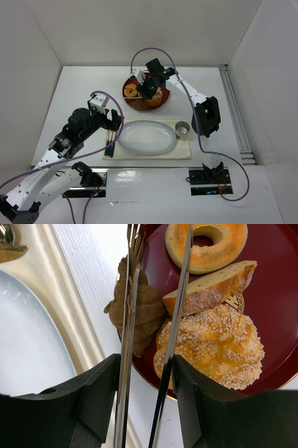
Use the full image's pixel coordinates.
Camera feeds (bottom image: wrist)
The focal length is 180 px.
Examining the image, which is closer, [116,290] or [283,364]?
[116,290]

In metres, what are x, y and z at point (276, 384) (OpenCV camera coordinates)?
(0.189, 0.076, 0.277)

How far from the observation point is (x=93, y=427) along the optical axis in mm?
89

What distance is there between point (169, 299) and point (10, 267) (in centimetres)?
22.2

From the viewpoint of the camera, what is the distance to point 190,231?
205 millimetres

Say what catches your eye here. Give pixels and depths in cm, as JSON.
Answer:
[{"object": "slice", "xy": [209, 287], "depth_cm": 17.5}]

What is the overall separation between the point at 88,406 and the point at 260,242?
0.295 m

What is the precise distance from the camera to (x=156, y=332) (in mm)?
237

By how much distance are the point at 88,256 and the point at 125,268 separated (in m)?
0.071

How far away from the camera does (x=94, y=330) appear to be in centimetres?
27.0

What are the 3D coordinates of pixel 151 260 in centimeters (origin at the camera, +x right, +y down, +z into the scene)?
(-0.3, -10.0, 24.6)

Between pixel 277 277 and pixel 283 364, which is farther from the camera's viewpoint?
pixel 283 364

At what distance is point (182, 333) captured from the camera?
191mm

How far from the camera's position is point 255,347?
198 millimetres

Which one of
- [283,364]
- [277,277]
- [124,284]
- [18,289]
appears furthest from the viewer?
[283,364]

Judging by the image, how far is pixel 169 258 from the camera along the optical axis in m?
0.246

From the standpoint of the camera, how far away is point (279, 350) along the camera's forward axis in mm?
286

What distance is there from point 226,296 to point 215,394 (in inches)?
5.59
